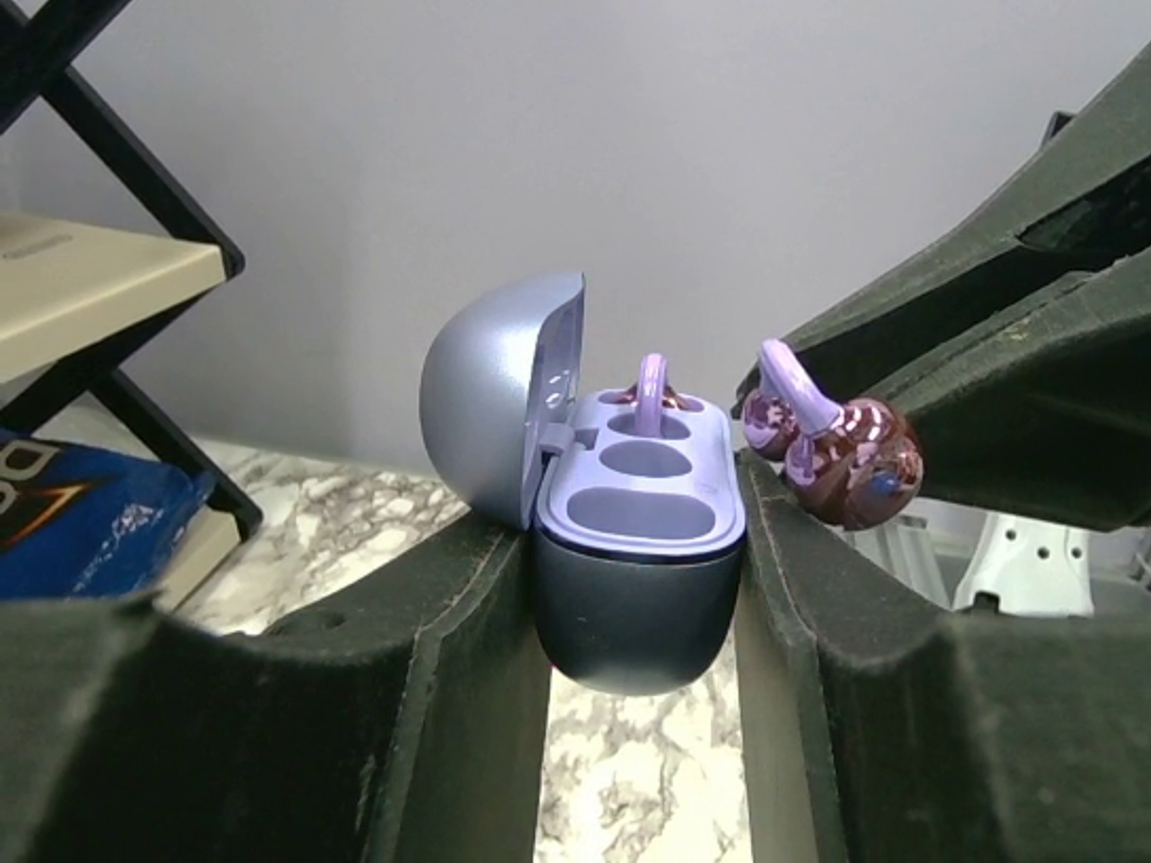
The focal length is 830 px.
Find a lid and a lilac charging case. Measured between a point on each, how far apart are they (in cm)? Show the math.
Lid: at (498, 398), depth ≈ 10.8 cm
Lilac charging case: at (635, 620), depth ≈ 10.9 cm
Gap in the image plane ≈ 3.4 cm
Depth gap = 10.9 - 10.8 = 0.1 cm
Straight-line distance = √(gap in the image plane² + depth gap²) = √(3.4² + 0.1²) = 3.4 cm
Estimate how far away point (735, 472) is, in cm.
12.9
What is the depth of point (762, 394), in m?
0.129
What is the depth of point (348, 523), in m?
0.651
